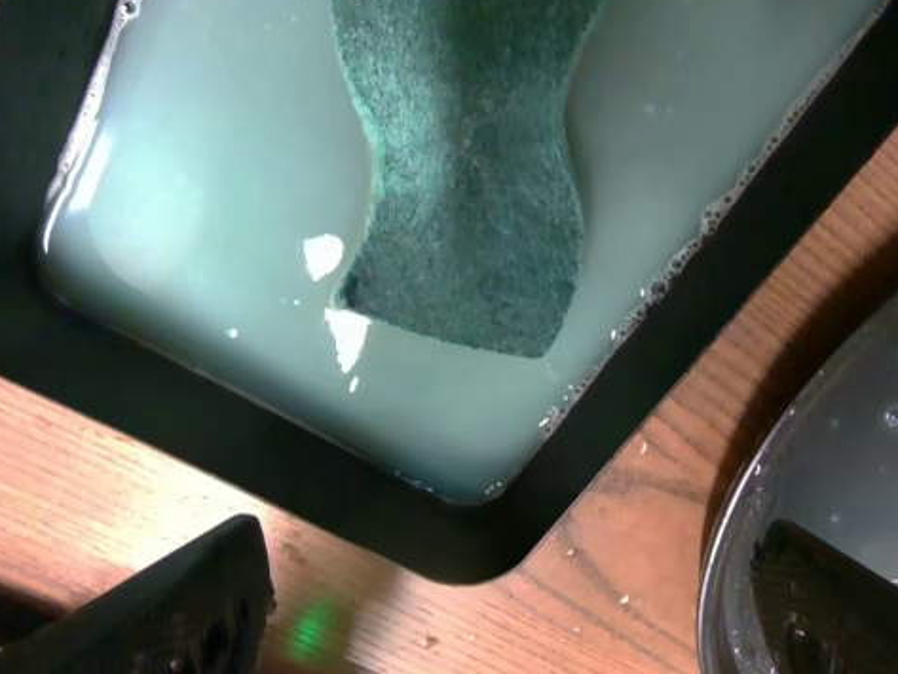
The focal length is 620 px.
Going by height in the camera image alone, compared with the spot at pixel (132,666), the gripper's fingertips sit higher.
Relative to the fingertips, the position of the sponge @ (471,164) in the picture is higher.
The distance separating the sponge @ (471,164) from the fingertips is 0.105 metres.
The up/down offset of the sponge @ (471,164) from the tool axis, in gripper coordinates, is 0.040 metres up.
